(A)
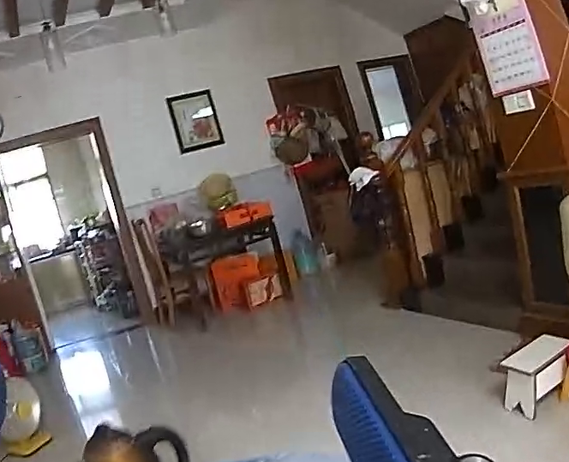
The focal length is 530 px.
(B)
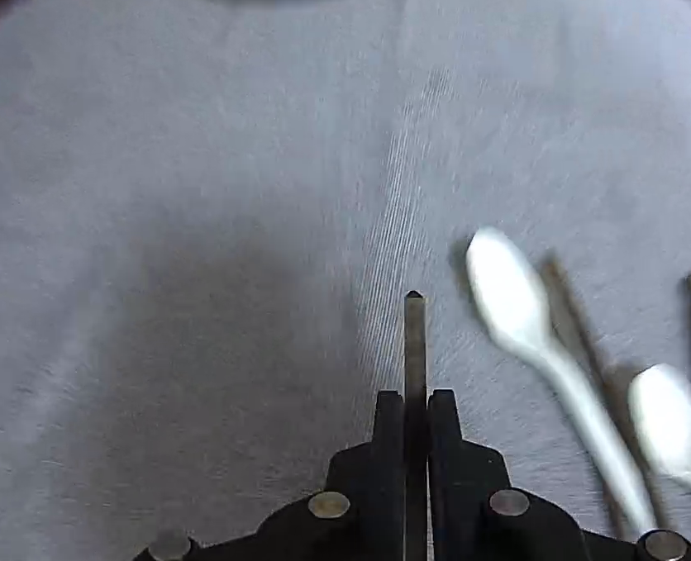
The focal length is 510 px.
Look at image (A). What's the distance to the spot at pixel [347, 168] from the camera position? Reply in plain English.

It's 5.74 m away.

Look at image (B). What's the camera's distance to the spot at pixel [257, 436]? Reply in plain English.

It's about 0.20 m away.

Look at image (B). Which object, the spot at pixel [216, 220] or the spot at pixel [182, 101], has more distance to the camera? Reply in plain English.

My answer is the spot at pixel [182, 101].

